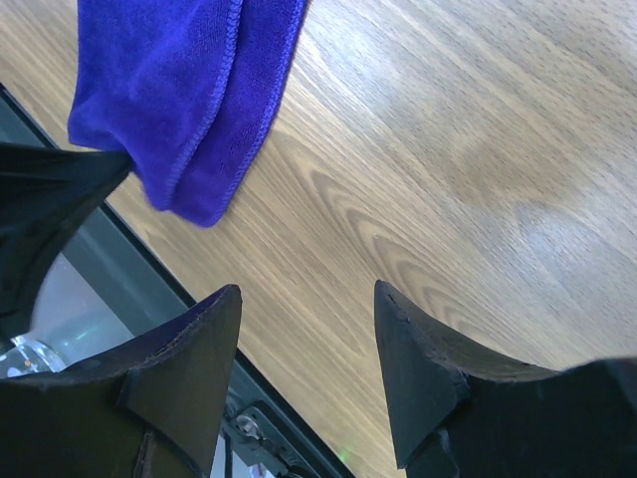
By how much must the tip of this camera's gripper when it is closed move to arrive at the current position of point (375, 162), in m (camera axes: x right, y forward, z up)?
(0.033, 0.052, 0.060)

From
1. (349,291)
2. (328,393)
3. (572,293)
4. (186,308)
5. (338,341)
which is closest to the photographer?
(572,293)

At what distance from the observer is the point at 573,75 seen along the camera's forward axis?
0.474 feet

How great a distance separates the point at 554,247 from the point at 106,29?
0.963 feet

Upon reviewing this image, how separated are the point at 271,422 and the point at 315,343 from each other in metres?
0.144

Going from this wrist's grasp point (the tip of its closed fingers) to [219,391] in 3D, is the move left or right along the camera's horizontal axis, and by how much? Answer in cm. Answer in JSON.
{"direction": "left", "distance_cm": 2.5}

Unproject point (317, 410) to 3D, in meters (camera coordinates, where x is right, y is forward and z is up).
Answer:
(-0.003, 0.321, -0.138)

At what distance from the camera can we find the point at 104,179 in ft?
0.788

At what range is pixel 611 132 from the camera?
5.74 inches

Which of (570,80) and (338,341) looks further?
(338,341)

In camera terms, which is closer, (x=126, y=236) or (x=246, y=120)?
(x=246, y=120)

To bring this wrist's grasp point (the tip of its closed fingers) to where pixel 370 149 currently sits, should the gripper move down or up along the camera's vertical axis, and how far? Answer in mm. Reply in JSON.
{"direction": "up", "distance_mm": 66}

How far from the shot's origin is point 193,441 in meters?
0.094

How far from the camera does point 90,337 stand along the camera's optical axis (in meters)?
0.519

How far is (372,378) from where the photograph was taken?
270mm

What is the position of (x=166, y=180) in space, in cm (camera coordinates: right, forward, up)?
(-10.5, 26.7, 4.2)

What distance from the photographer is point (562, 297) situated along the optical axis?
0.180m

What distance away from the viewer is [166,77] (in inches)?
9.36

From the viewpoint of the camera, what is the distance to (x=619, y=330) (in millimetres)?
173

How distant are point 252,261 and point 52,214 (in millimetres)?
124

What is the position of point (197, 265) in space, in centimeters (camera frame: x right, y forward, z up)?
(-10.1, 32.4, -1.9)

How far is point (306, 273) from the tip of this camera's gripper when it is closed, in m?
0.112

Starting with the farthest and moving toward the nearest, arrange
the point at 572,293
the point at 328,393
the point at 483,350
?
1. the point at 328,393
2. the point at 572,293
3. the point at 483,350

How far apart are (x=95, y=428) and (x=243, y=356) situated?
0.309m

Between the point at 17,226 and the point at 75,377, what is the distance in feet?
0.571

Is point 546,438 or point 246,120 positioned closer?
point 546,438

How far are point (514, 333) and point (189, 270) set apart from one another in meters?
0.249
